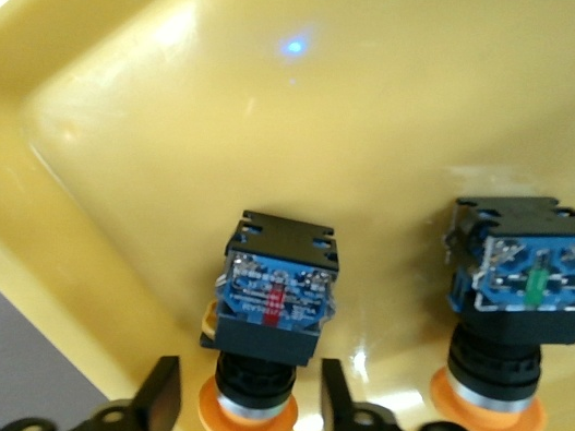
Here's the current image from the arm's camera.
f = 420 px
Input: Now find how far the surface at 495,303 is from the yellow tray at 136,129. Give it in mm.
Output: ~121 mm.
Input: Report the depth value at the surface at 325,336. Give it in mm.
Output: ~166 mm.
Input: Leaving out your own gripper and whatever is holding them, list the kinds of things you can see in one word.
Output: Switches
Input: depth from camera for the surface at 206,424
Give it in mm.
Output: ~146 mm.
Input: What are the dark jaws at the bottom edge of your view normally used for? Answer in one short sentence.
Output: They are used to grip and pick up objects.
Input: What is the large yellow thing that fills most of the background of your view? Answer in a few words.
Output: A yellow tray
